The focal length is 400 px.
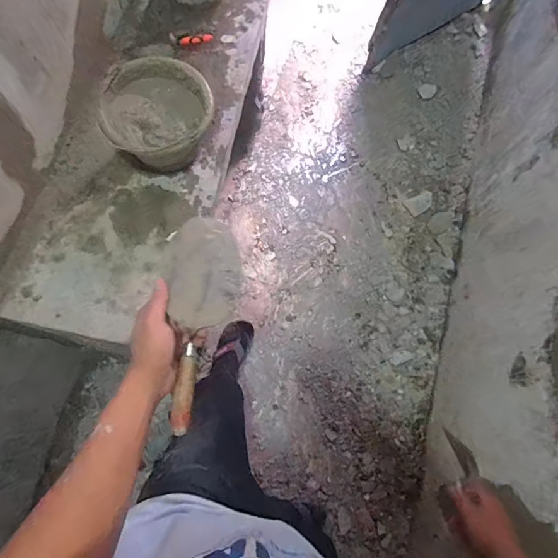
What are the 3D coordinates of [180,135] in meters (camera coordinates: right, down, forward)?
(-0.226, -0.327, 0.868)

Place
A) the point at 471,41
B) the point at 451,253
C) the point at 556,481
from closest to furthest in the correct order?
1. the point at 556,481
2. the point at 451,253
3. the point at 471,41

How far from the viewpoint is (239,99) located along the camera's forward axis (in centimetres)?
105.1

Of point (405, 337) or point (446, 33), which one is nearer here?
point (405, 337)

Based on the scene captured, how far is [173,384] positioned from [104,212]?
59.8 cm

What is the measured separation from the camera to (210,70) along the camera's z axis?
41.31 inches

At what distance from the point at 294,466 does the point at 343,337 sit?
455 millimetres

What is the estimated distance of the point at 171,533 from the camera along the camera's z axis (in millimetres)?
427

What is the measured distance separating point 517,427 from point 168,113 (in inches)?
41.32

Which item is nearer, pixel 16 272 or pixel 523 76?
pixel 16 272

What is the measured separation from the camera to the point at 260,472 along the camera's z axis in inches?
51.77

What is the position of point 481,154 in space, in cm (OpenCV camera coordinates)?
(77.9, -48.6, 155.1)

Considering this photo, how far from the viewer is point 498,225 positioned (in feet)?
4.258

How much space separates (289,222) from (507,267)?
0.762m

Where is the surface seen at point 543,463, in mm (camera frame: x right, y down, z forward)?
(510, 355, 827)

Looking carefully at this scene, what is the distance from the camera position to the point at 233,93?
1.042 meters

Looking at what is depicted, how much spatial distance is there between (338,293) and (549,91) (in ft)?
2.964

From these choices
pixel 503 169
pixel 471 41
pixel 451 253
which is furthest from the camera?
pixel 471 41

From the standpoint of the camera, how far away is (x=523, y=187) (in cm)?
120.4

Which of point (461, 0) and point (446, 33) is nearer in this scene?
point (461, 0)

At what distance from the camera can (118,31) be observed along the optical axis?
103.7cm

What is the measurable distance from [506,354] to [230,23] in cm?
116.1

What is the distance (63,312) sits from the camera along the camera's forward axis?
32.77 inches
